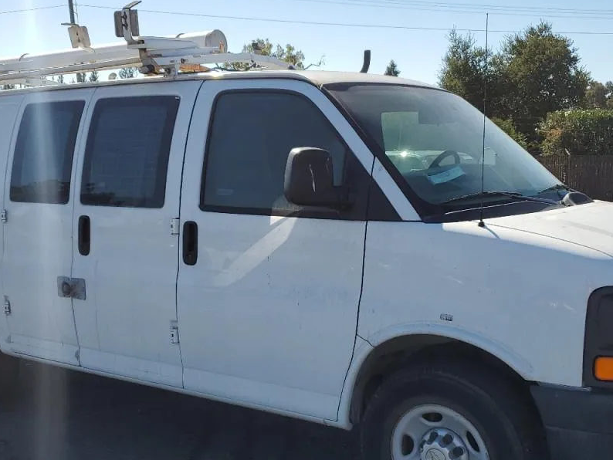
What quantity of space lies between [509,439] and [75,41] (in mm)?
4162

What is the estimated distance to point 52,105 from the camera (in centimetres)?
515

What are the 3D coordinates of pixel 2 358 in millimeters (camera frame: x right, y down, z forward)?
(-2154, 911, 5593)

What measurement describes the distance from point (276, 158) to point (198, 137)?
1.67 feet

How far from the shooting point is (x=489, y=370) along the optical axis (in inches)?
139

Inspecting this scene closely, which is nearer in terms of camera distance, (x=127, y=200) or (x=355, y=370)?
(x=355, y=370)

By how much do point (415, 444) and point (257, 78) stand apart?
2.06 metres

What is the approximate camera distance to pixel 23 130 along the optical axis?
5.28m

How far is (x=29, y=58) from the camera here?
5.70 meters

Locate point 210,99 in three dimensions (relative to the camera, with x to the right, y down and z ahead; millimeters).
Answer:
(-530, -719, 4437)

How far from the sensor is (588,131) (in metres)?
30.5

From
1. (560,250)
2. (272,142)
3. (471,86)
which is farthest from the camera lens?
(471,86)

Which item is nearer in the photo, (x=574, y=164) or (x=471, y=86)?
(x=574, y=164)

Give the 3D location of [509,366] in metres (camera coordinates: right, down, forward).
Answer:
(0.88, 0.60, 3.46)

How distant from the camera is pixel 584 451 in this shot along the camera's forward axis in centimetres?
324

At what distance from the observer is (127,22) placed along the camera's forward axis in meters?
4.85

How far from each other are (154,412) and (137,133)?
6.96ft

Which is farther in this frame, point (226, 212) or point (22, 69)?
point (22, 69)

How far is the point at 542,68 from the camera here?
4883 cm

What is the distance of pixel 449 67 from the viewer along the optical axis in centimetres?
3929

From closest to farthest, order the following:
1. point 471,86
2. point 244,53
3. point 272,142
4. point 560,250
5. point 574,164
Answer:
point 560,250
point 272,142
point 244,53
point 574,164
point 471,86

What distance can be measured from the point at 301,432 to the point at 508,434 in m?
2.09

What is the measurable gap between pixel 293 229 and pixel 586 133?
28.8 metres
